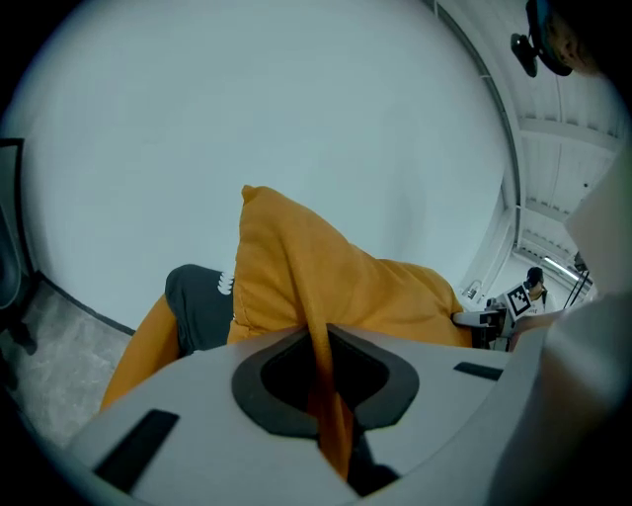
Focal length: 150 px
depth reading for point column 338, row 172 = 47 centimetres
farther of point column 297, row 144 and point column 345, row 200 = Point column 345, row 200
which farther point column 407, row 178 vs point column 213, row 239 = Point column 407, row 178
closer: point column 452, row 240 or point column 219, row 201 = Point column 219, row 201
Euclidean point column 219, row 201–point column 297, row 144 = 30 centimetres
